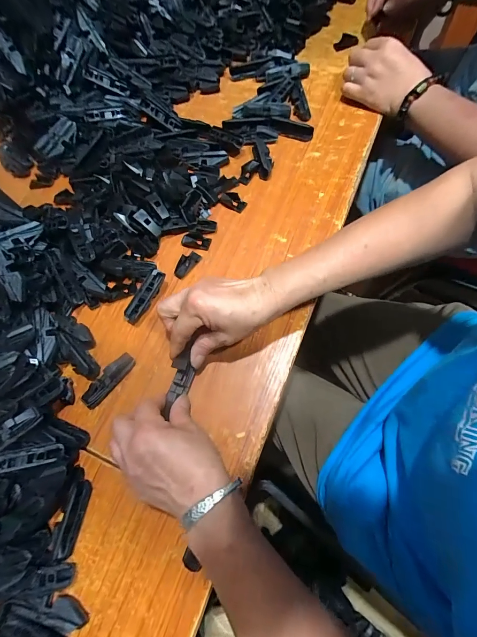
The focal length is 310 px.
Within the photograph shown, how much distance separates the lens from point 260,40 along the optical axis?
552mm

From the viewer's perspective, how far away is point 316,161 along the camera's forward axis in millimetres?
462

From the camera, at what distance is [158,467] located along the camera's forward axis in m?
0.260

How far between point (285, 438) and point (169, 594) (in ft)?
0.714

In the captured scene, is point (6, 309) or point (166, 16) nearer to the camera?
point (6, 309)

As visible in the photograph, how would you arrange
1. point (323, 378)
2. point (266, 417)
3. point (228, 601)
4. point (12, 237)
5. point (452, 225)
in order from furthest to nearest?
point (323, 378) > point (12, 237) > point (266, 417) > point (452, 225) > point (228, 601)

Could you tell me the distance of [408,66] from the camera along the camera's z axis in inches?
17.31

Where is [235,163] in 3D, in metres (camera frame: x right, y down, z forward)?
(-0.005, -0.242, 0.481)

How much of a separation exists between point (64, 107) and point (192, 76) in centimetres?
22.3

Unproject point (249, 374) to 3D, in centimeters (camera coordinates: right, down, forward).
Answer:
(1.3, 6.6, 35.8)

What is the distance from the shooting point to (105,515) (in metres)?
0.328

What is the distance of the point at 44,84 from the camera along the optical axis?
0.503m

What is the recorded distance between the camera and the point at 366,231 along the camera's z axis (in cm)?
30.4

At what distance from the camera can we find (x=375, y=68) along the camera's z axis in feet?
1.477

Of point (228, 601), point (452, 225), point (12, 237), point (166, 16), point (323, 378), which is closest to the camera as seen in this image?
point (228, 601)

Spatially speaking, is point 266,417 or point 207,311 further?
point 266,417

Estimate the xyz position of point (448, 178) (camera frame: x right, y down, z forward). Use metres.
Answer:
(0.198, -0.132, 0.290)

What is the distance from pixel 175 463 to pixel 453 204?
336 mm

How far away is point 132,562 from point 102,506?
0.063m

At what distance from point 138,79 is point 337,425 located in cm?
66.5

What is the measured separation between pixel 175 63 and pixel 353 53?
0.301m

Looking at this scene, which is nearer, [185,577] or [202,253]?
[185,577]

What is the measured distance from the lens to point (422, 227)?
11.39 inches
